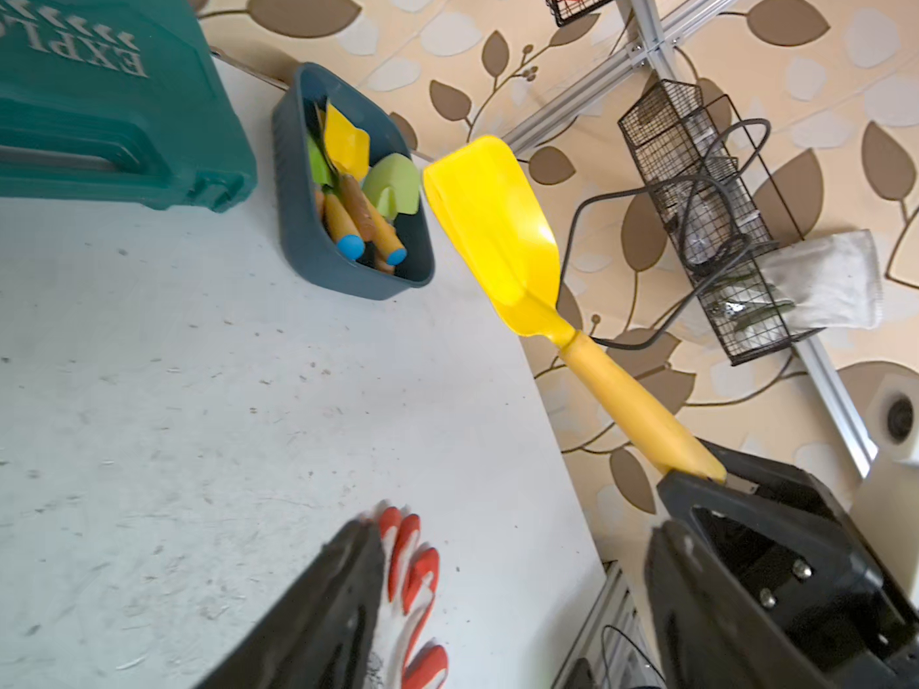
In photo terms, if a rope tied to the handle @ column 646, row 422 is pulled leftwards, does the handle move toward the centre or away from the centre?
Toward the centre

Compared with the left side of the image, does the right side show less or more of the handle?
More

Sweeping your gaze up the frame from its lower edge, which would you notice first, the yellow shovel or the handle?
The handle

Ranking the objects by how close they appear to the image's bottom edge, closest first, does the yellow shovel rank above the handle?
No

